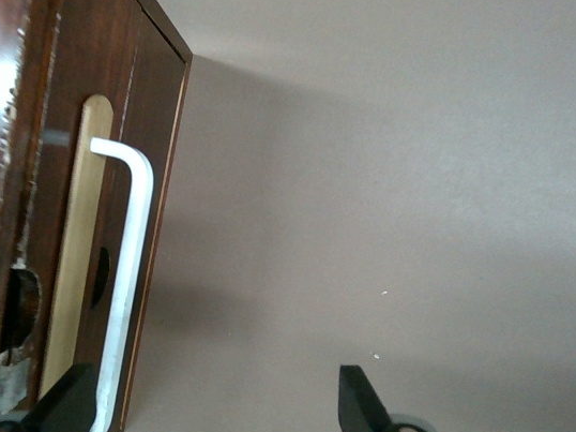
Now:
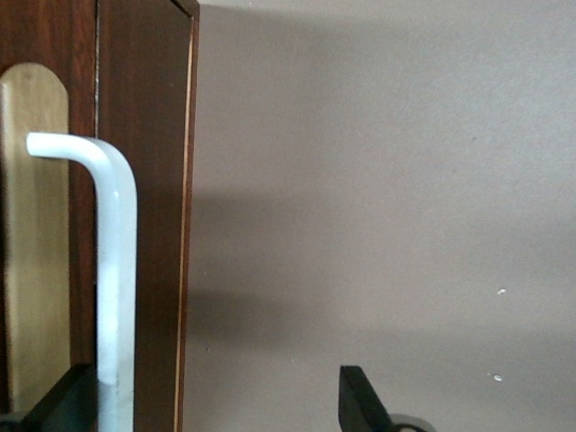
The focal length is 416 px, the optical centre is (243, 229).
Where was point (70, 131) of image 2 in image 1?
[110, 138]
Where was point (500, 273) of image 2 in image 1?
[385, 280]
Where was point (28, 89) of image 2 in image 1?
[97, 111]
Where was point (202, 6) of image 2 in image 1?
[194, 56]
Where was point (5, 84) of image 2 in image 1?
[87, 106]
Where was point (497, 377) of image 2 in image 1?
[376, 356]
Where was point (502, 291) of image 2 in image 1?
[385, 292]
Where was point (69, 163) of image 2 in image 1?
[106, 160]
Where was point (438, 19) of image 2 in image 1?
[360, 97]
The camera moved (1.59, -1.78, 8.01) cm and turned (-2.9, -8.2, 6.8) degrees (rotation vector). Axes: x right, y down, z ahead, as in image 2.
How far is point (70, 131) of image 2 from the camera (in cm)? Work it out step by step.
In image 1: (110, 138)
Lens distortion: small
Corrected for the turn = (110, 138) rotated by (2.9, 8.2, -6.8) degrees = (161, 132)
Disparity in x = 161 - 70 = 91 px
Pixels from centre = 161 - 243 = -82 px
Depth = (focal length * move right - pixels from centre * move ahead) / disparity = (416 * 1.59 - (-82) * 8.01) / 91 = (661.44 - (-656.82)) / 91 = 1318.26 / 91 = 14.5 cm
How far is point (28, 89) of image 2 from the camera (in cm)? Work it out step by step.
In image 1: (97, 111)
Lens distortion: small
Corrected for the turn = (97, 111) rotated by (2.9, 8.2, -6.8) degrees = (146, 108)
Disparity in x = 146 - 28 = 118 px
Pixels from centre = 146 - 243 = -97 px
Depth = (focal length * move right - pixels from centre * move ahead) / disparity = (416 * 1.59 - (-97) * 8.01) / 118 = (661.44 - (-776.97)) / 118 = 1438.41 / 118 = 12.2 cm
